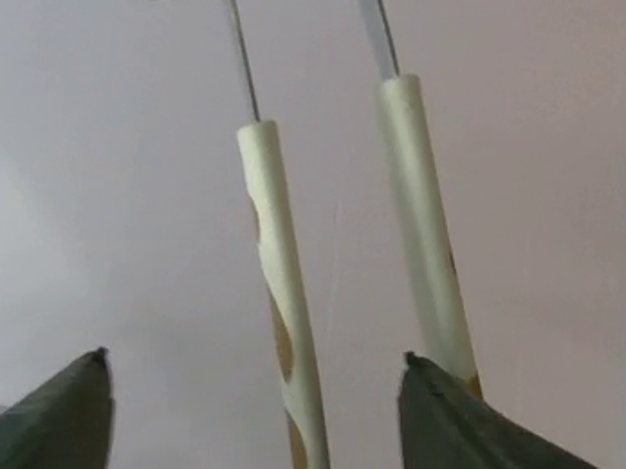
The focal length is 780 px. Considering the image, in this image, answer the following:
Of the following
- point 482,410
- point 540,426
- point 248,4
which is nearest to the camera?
point 482,410

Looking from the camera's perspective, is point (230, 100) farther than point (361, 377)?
Yes

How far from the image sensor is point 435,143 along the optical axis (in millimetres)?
651

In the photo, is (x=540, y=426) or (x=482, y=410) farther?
(x=540, y=426)

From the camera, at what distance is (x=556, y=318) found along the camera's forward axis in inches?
24.18

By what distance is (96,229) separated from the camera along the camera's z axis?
629 millimetres

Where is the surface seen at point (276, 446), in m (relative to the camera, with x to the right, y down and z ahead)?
(-0.029, 0.164, 0.596)

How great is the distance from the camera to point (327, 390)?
0.608 m

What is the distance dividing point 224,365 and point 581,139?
0.339 metres

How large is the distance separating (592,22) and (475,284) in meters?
0.243

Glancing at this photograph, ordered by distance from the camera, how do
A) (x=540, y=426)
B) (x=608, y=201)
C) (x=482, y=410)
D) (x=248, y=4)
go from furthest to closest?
(x=248, y=4) → (x=608, y=201) → (x=540, y=426) → (x=482, y=410)

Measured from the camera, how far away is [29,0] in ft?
2.207

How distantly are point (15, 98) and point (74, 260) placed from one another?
152 mm

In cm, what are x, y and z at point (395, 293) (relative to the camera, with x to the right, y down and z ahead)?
(6.5, 4.7, 62.3)

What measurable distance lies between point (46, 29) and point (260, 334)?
322mm

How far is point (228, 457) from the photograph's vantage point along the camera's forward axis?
595 millimetres

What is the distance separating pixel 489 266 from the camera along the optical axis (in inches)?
24.64

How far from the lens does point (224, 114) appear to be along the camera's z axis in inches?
25.64

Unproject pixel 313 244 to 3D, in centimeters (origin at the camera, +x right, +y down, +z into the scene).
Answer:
(-0.1, 0.9, 63.5)

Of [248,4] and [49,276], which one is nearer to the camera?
[49,276]

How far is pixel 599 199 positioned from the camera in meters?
0.635

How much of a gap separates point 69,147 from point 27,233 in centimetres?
8.0

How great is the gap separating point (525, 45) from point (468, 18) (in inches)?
2.09
